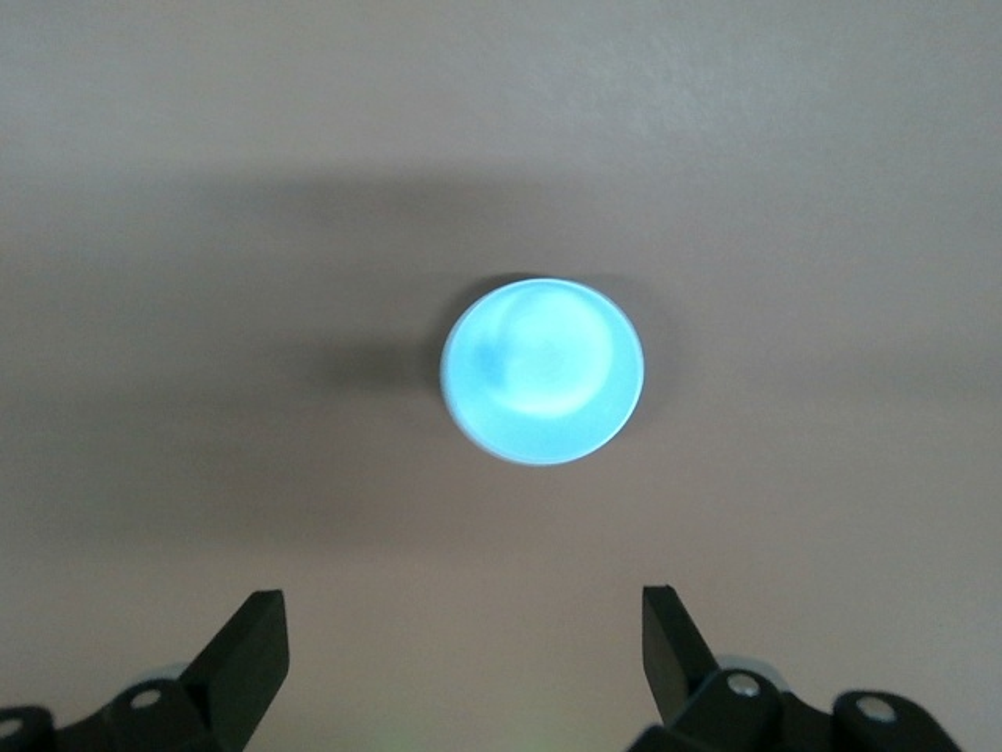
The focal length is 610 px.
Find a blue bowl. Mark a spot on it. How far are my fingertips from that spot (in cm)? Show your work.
Where the fingertips would meet: at (464, 599), depth ≈ 16.4 cm
Blue bowl: at (544, 356), depth ≈ 40.7 cm
Forward = object depth − fingertip depth = 40.7 − 16.4 = 24.3 cm
Right of the fingertips ≈ 3.7 cm
Down from the fingertips ≈ -7.5 cm
Total distance = √(forward² + right² + down²) = √(24.3² + 3.7² + (-7.5)²) = 25.7 cm
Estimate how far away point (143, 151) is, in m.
0.377
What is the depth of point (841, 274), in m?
0.389
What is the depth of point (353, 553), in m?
0.478
